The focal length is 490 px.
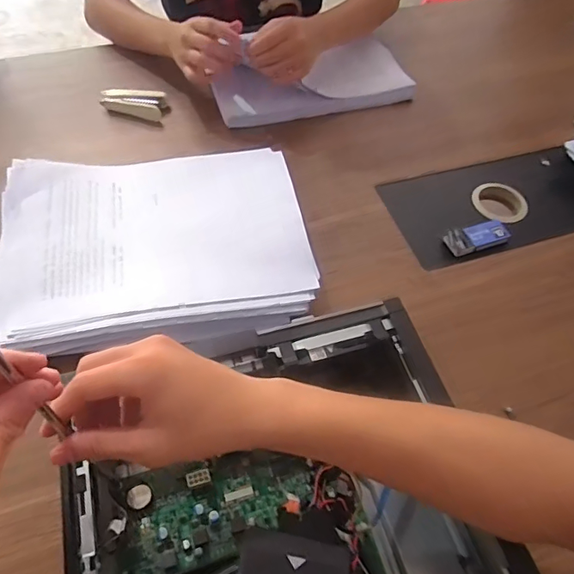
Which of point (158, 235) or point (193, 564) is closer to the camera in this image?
point (193, 564)

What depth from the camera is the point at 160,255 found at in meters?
0.51

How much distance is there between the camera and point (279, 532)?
31.7 centimetres

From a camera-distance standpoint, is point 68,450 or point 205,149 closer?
point 68,450

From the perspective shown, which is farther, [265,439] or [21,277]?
[21,277]

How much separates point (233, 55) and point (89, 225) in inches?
12.43

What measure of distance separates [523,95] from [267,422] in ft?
2.38

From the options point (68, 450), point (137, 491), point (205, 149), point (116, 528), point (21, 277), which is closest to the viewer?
point (68, 450)

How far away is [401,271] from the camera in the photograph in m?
0.56

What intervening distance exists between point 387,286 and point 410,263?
0.05 metres

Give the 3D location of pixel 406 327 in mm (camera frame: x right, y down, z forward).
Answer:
(102, 35, 413)

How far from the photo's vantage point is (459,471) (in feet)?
0.97

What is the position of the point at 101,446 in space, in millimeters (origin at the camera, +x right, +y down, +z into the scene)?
(-110, 95, 289)

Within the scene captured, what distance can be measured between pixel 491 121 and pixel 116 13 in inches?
24.01

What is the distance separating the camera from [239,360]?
426 millimetres

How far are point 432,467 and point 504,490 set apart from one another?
4.3cm

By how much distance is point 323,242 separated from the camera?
593 millimetres

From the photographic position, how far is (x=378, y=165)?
0.69 metres

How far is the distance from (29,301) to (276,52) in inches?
17.15

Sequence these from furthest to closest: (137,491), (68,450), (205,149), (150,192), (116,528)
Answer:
(205,149) > (150,192) > (137,491) > (116,528) > (68,450)

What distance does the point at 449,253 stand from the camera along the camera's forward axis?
59.1 centimetres

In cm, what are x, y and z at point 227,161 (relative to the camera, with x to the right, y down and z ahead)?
(-7.4, -15.7, 60.7)

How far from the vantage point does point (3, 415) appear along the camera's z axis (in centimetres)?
22.6
